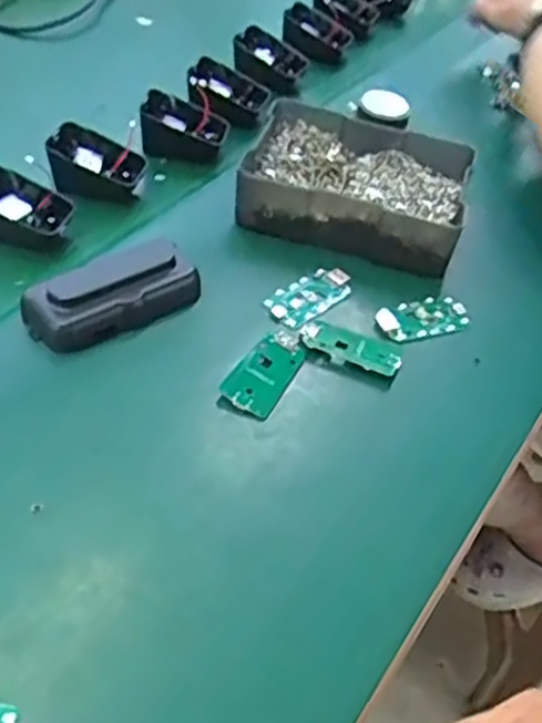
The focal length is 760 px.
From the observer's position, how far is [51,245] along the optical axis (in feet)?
1.78

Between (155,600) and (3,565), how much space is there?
7.3 cm

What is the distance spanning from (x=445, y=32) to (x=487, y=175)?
6.34 inches

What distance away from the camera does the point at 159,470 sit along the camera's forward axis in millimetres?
412

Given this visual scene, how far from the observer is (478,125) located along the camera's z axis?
83.7 centimetres

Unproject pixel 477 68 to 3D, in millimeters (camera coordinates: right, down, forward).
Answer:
(221, -315, 823)

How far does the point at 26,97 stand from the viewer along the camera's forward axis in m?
0.86

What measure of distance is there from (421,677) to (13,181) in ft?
2.90

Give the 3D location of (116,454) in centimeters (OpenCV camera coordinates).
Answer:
(-8.3, 5.1, 41.4)

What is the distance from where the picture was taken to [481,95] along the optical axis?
820 millimetres

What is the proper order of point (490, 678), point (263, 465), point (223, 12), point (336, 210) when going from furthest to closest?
point (223, 12) → point (490, 678) → point (336, 210) → point (263, 465)

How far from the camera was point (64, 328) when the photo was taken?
17.87 inches

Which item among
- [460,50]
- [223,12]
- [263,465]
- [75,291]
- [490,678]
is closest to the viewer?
[263,465]

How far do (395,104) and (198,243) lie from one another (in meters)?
0.24

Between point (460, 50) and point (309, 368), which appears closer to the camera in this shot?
point (309, 368)

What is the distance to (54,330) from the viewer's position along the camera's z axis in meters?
0.45

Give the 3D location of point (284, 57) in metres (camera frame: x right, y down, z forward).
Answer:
(0.013, -0.292, 0.739)

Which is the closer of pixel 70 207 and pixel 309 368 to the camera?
pixel 309 368

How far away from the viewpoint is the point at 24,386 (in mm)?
438

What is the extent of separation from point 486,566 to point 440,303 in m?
0.57

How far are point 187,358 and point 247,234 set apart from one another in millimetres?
129

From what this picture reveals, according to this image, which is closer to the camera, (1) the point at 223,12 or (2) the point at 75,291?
(2) the point at 75,291

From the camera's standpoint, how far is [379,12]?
85.7cm
